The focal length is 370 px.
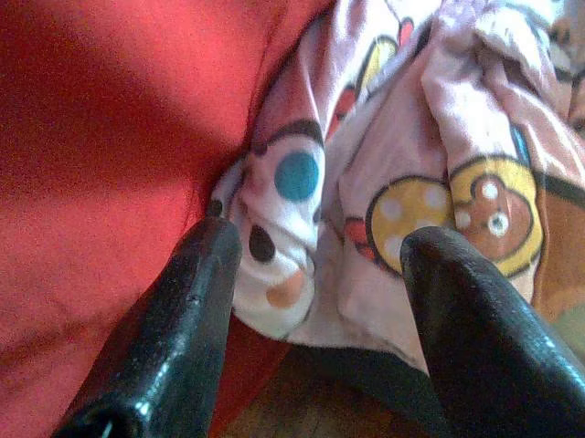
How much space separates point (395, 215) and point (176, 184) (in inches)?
5.06

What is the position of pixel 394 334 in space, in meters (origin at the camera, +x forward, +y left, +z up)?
(0.232, -0.067, -0.073)

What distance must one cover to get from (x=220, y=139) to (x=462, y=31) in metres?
0.173

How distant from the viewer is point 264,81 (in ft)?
0.679

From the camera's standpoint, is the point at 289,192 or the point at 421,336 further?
the point at 289,192

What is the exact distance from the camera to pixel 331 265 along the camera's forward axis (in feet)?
0.789

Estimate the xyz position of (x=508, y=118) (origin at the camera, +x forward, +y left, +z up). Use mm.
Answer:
(217, -132, 61)

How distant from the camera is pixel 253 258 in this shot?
200mm

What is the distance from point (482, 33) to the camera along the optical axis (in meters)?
0.225

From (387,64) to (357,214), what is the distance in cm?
9.8

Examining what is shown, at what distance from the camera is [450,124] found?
21.6 centimetres

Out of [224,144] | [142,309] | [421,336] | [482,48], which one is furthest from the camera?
[482,48]

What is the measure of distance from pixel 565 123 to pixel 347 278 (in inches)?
6.59

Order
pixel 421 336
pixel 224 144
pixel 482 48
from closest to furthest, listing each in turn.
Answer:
pixel 421 336 → pixel 224 144 → pixel 482 48

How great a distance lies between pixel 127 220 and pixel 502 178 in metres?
0.196

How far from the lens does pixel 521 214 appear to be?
0.203 metres

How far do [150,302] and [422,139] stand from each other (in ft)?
0.658

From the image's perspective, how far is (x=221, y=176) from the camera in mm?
213

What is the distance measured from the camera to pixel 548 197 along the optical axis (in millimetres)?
207

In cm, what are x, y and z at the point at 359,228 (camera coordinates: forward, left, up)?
(23.5, -4.5, -0.6)

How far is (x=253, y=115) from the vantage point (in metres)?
0.211

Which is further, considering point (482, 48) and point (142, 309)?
point (482, 48)

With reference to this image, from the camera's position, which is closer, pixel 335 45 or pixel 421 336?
pixel 421 336
